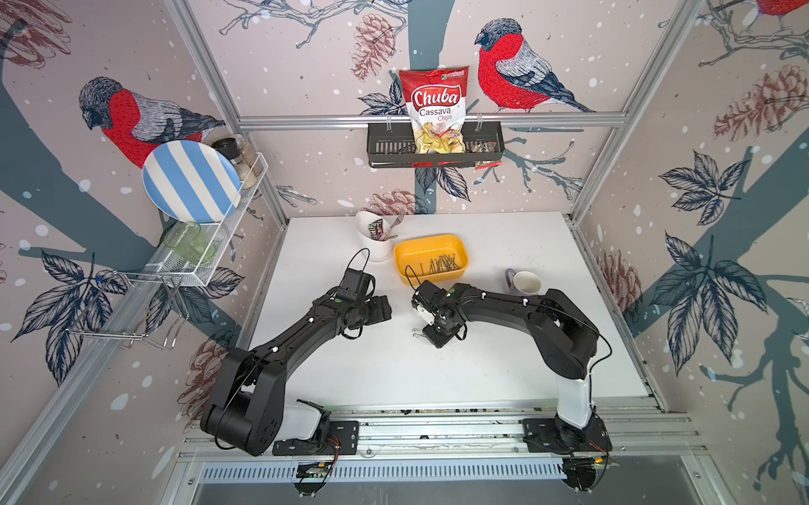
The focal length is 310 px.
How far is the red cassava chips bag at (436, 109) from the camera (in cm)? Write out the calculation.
True size ≈ 15.9 cm
Opposite edges: (407, 109), (465, 109)
Size in pixels = 465 - 407 = 58 px
Depth = focal length × true size / size in pixels = 310 × 15.9 / 58 = 85.0 cm
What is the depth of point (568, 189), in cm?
121.4
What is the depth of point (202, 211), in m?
0.75
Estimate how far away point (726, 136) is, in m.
0.66
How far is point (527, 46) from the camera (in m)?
0.83
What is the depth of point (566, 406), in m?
0.62
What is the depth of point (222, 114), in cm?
90.4
